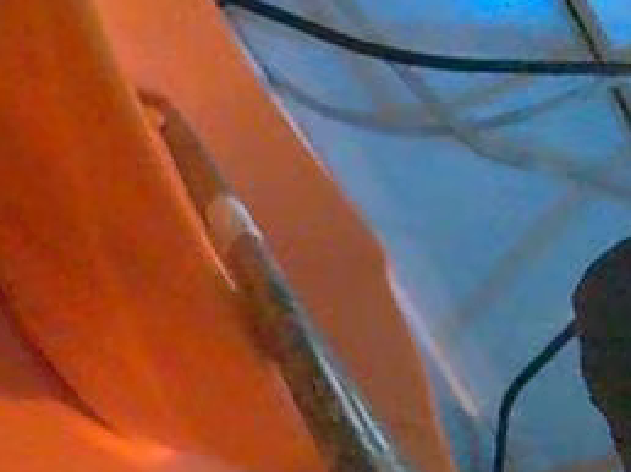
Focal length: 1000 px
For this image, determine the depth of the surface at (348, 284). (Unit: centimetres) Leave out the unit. 30.5
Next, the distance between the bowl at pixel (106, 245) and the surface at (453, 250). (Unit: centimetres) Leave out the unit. 44.8
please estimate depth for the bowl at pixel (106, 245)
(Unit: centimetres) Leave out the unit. 16.1
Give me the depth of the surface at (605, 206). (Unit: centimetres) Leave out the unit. 57.9
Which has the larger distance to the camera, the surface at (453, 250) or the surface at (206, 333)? surface at (453, 250)
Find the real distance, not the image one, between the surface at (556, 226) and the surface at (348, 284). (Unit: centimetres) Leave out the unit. 30.7
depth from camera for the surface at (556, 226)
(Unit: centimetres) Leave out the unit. 58.5
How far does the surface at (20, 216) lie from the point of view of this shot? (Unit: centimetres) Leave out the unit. 17.7
